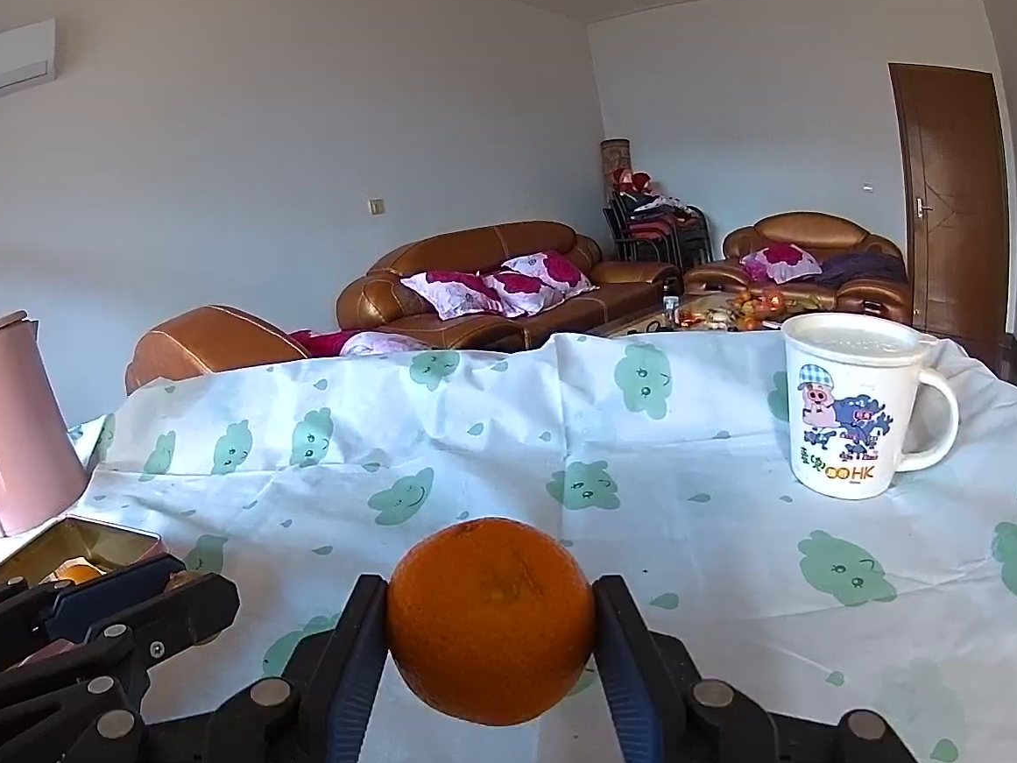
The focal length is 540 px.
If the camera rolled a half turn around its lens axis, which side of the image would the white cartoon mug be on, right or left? Left.
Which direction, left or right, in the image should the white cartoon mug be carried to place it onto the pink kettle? Left.
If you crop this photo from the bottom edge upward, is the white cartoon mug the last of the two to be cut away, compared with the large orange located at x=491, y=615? Yes.
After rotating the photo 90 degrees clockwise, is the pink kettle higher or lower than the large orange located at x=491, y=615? Higher.
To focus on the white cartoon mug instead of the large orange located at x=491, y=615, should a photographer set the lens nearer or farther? Farther.
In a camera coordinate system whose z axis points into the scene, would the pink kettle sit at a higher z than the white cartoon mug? Yes.
